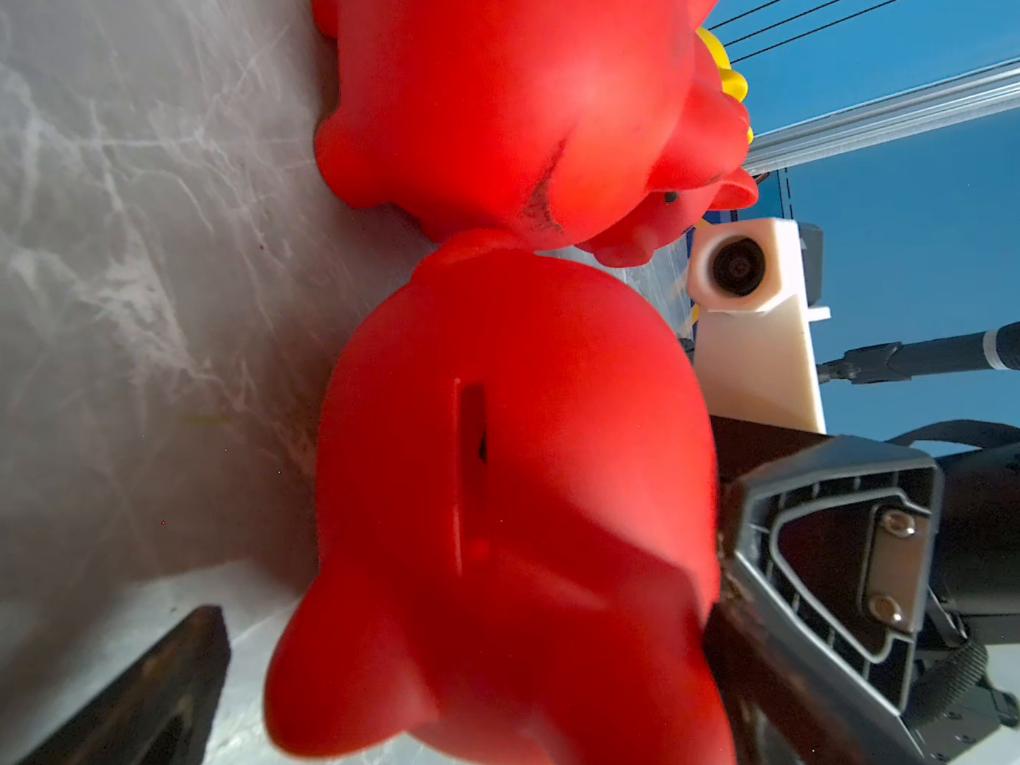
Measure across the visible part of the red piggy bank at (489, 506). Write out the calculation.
Actual span: about 7.8 cm
Edge pixels: (317, 481), (713, 540)
Apparent span = sqrt((713 - 317)^2 + (540 - 481)^2) = 400 px
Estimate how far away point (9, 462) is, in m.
0.09
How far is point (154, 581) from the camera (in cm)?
10.5
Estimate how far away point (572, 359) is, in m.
0.09
